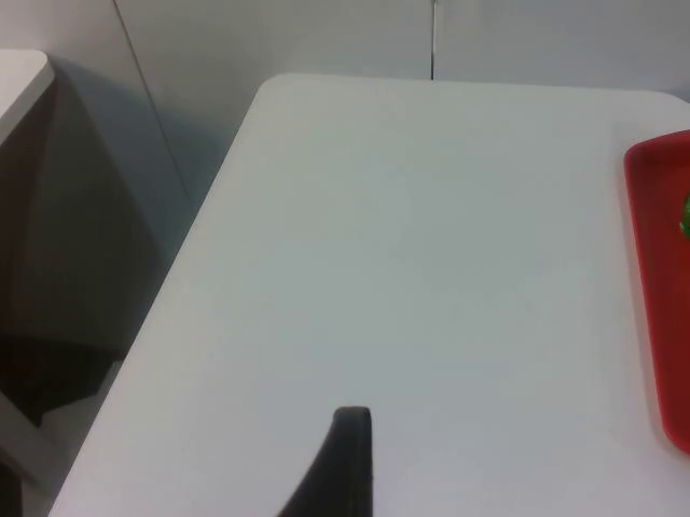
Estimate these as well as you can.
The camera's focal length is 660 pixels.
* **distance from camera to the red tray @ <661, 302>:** 56 cm
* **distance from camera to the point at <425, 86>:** 81 cm
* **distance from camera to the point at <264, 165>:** 73 cm
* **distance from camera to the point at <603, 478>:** 47 cm
